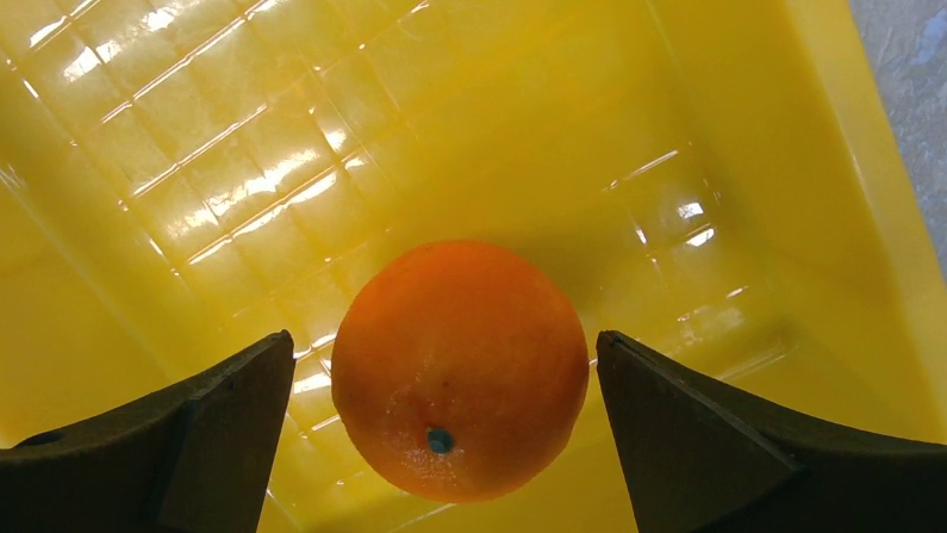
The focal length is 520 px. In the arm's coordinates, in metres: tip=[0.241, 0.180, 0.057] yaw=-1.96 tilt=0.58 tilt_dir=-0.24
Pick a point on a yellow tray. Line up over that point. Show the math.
Yellow tray: at (219, 132)
Going straight down, the gripper lands at: (444, 356)
Offset right in the picture ~ -0.080 m
Offset up in the picture ~ 0.062 m
Picture right, in the arm's axes = (cos(yaw), sin(yaw)) = (cos(-1.96), sin(-1.96)) = (-0.379, -0.925)
Picture up, in the arm's axes = (-sin(yaw), cos(yaw)) = (0.925, -0.379)
Move = offset right * picture right + offset up * picture up = -0.080 * (-0.379, -0.925) + 0.062 * (0.925, -0.379) = (0.088, 0.051) m
Goal = tip + move = (0.241, 0.180) + (0.088, 0.051) = (0.329, 0.231) m
Length of the move = sqrt(0.088**2 + 0.051**2) = 0.102 m
Lined up before the move (within 0.02 m)? 0.102 >= 0.02, so no
